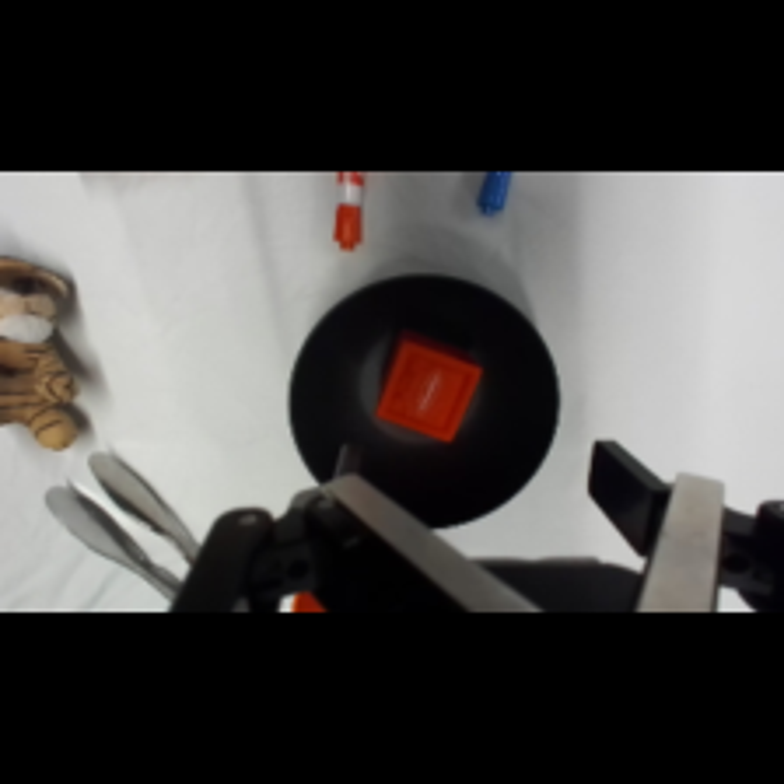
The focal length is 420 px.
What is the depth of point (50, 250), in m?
0.311
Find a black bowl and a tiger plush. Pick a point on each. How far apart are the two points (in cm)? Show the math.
Black bowl: at (509, 432), depth ≈ 31.5 cm
Tiger plush: at (36, 386), depth ≈ 29.6 cm
Difference across the image ≈ 33.7 cm
Depth difference = 31.5 − 29.6 = 1.9 cm
Straight-line distance = √(difference across the image² + depth difference²) = √(33.7² + 1.9²) = 33.8 cm
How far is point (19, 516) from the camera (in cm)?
37.6
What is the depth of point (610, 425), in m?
0.343
